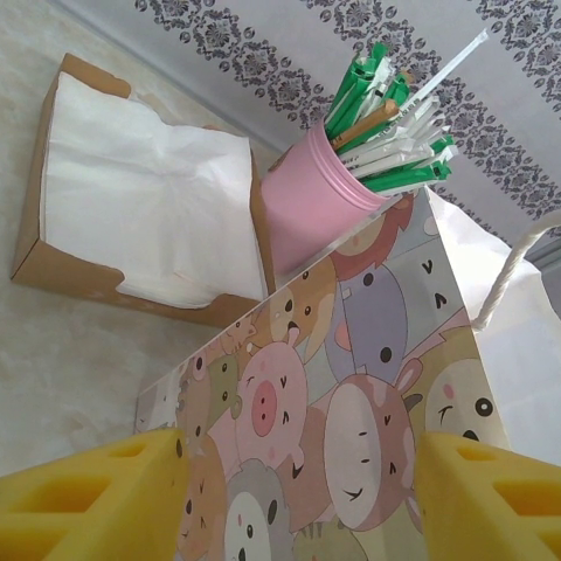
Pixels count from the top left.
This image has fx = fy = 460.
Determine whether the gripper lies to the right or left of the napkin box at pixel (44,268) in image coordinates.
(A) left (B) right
(B)
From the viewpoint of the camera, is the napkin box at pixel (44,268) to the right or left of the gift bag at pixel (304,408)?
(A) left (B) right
(A)
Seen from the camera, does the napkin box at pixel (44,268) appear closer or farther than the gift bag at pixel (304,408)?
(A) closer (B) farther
(B)
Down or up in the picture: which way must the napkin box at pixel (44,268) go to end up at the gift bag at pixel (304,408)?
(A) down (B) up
(A)
